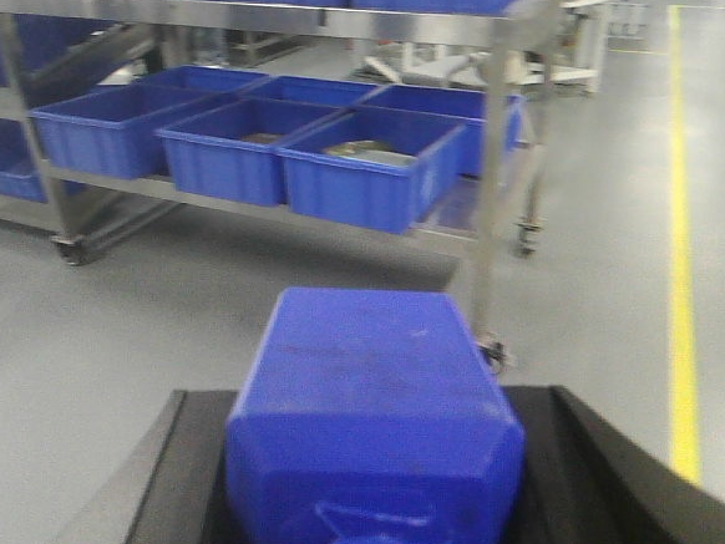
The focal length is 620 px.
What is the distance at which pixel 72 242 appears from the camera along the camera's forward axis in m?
2.150

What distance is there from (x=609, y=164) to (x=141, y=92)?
6.699ft

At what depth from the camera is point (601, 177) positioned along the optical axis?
272.5 cm

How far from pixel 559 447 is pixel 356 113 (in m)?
1.828

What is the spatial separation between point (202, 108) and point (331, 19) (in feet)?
2.503

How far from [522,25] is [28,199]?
182.2cm

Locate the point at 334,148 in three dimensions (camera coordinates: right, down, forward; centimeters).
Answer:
(-7.9, -35.0, 173.8)

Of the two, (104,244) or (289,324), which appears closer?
(289,324)

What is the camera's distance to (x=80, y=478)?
1366 millimetres

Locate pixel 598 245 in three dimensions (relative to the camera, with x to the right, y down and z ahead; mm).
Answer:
(841, -94, 2193)

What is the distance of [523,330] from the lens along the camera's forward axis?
177.9 cm

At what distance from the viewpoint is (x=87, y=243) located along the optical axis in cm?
229.6

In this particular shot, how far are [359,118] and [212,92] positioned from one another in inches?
22.55

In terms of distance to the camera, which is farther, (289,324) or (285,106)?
(285,106)

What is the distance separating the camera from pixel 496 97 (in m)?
1.276

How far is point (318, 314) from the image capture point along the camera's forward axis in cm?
11.9

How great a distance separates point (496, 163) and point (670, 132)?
230.8cm

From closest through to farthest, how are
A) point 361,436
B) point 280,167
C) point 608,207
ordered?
point 361,436, point 280,167, point 608,207

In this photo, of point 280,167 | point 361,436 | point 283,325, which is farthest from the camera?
point 280,167

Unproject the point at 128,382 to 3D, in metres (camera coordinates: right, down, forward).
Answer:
(-0.610, 0.290, 1.632)

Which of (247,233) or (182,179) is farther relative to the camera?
(247,233)

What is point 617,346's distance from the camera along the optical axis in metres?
1.707

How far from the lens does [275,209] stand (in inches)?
63.97
